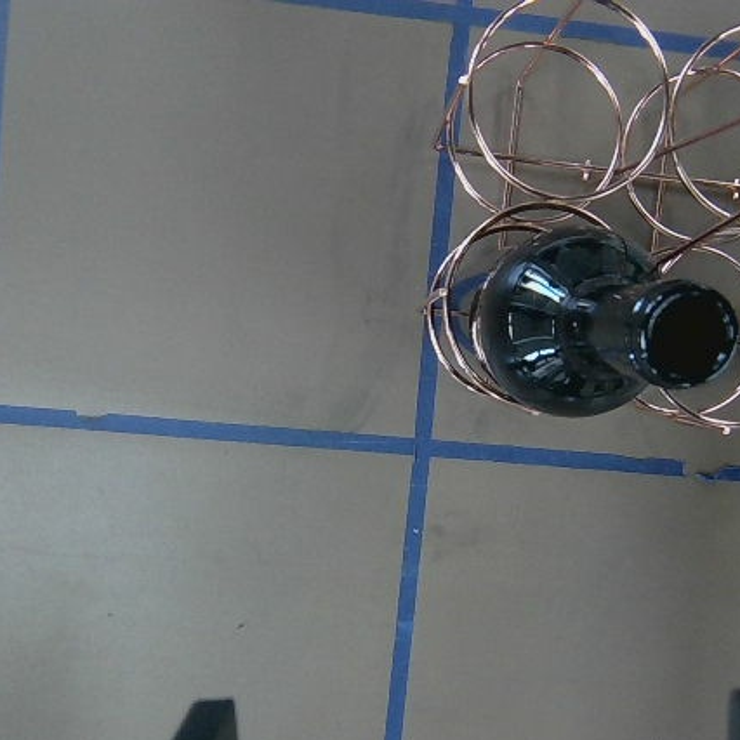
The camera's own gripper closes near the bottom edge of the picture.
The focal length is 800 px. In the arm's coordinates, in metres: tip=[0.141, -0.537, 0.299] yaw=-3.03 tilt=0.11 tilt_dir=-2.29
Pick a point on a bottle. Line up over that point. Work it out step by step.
Bottle: at (577, 325)
Where the gripper would land: (399, 509)
Error right in the picture ≈ 0.050 m
Error up in the picture ≈ 0.086 m
Picture right, in the arm's axes = (cos(yaw), sin(yaw)) = (cos(-3.03), sin(-3.03)) = (-0.994, -0.111)
Picture up, in the arm's axes = (-sin(yaw), cos(yaw)) = (0.111, -0.994)
Move = error right × picture right + error up × picture up = 0.050 × (-0.994, -0.111) + 0.086 × (0.111, -0.994) = (-0.040, -0.091) m
Target = tip + move = (0.141, -0.537) + (-0.040, -0.091) = (0.101, -0.628) m
Distance to move = √((-0.040)² + (-0.091)²) = 0.099 m
Lined up before the move (within 0.02 m)? 0.099 ≥ 0.02, so no
